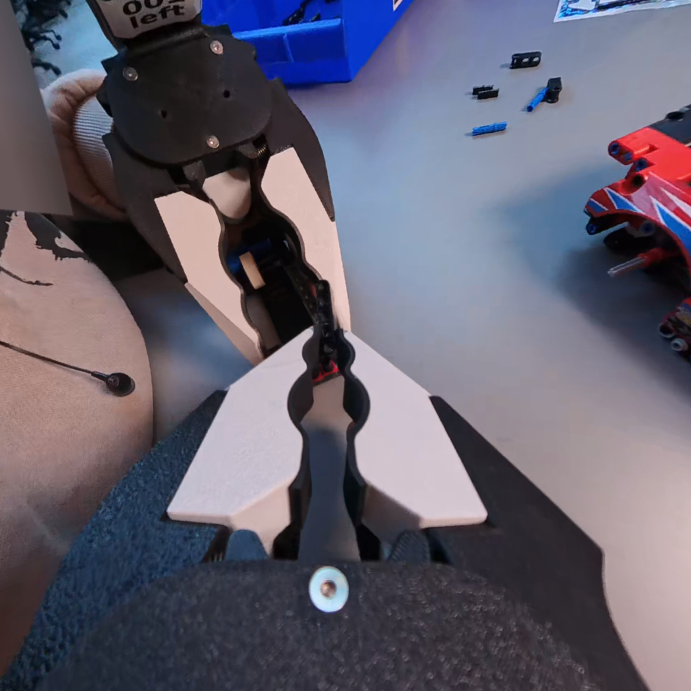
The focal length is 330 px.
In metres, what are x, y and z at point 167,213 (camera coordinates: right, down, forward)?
(-0.085, -0.062, 0.153)

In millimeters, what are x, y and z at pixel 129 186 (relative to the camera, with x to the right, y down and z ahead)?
(-100, -73, 150)

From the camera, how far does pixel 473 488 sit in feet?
0.226

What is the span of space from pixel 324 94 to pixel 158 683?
44.5cm

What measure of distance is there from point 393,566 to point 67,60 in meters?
4.924

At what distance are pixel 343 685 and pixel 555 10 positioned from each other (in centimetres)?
51.4

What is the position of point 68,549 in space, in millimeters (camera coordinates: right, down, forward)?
(-120, 88, 130)

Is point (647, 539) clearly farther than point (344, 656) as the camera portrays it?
Yes

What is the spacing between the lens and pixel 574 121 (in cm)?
25.4

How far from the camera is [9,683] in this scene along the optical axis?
0.128ft

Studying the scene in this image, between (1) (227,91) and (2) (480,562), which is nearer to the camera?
(2) (480,562)

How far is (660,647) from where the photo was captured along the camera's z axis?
0.109 metres

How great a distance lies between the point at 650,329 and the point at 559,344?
40mm

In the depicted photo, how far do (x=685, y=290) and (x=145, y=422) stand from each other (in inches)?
11.71

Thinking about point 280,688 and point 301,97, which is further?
point 301,97

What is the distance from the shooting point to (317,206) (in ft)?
0.557

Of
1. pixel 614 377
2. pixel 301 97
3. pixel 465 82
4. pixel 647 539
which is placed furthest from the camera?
pixel 301 97

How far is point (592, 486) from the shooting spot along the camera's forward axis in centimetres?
13.7

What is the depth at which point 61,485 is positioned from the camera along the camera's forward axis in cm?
13.9

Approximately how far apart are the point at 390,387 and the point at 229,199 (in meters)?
0.149

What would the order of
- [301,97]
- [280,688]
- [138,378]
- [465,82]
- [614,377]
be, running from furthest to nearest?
1. [301,97]
2. [465,82]
3. [138,378]
4. [614,377]
5. [280,688]

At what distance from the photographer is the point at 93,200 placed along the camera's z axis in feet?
0.766

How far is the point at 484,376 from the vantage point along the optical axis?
170 millimetres
